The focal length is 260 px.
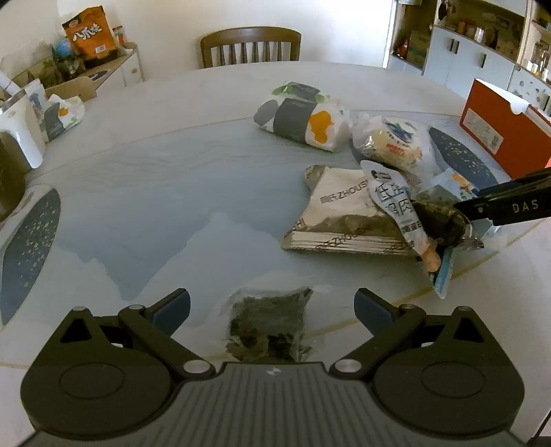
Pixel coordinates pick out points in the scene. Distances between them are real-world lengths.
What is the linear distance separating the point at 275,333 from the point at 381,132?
0.217 metres

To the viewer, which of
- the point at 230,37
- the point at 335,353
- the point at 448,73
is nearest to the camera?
the point at 335,353

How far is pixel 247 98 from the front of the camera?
0.367 metres

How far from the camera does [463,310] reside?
0.076m

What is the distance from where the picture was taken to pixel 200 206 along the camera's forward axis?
0.222 meters

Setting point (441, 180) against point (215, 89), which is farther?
point (215, 89)

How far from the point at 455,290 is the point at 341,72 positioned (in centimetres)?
50.7

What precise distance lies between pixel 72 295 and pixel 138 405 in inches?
7.21

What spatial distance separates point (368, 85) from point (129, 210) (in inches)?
18.86

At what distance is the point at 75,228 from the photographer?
207mm

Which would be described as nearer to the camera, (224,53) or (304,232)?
(304,232)

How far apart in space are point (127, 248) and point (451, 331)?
0.222 meters

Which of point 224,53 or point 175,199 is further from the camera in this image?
point 224,53

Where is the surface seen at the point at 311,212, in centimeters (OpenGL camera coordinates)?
(2.8, 1.4, -18.3)

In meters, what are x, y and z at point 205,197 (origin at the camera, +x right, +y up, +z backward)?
(-0.062, 0.032, -0.229)

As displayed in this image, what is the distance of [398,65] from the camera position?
2204 mm

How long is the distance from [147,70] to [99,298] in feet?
3.806

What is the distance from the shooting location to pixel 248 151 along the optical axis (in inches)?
10.73

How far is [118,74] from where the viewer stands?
0.621m

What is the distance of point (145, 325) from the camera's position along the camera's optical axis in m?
0.077

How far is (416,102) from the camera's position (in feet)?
1.329

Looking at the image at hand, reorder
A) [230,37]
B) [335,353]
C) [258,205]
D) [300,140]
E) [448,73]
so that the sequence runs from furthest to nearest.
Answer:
[448,73], [230,37], [300,140], [258,205], [335,353]

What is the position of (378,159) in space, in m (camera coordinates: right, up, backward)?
(0.111, 0.076, -0.249)
